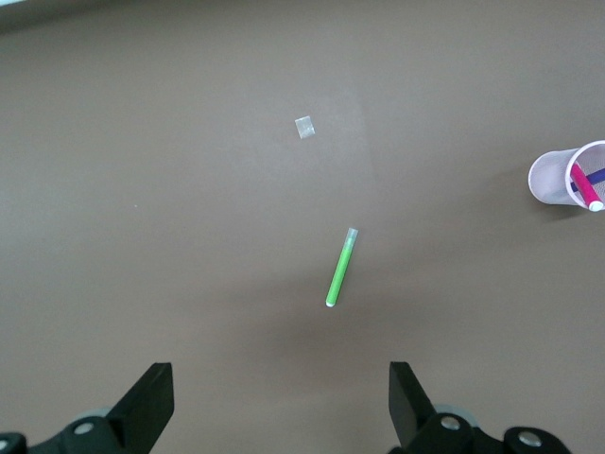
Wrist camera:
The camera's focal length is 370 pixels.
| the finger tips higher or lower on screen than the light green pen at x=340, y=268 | lower |
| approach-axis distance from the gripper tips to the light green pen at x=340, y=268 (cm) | 41.9 |
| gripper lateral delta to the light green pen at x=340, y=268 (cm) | right by 6.6 |
